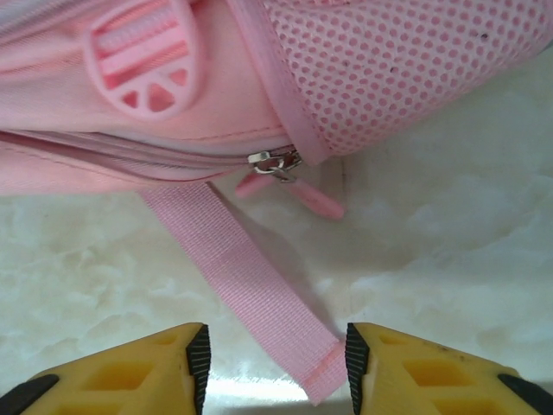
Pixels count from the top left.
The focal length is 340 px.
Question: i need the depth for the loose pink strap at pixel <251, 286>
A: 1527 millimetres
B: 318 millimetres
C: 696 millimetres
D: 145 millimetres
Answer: D

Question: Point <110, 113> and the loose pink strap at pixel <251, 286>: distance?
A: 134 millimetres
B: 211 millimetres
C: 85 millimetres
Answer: C

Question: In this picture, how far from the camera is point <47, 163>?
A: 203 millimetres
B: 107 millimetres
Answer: B

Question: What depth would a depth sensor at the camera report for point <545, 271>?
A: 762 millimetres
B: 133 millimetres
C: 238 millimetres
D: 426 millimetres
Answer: B

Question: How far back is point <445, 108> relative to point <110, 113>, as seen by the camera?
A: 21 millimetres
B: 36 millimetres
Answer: B

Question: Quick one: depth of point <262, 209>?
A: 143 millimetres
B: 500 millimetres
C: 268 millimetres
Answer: A

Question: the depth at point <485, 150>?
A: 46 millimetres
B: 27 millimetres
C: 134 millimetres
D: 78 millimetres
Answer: C

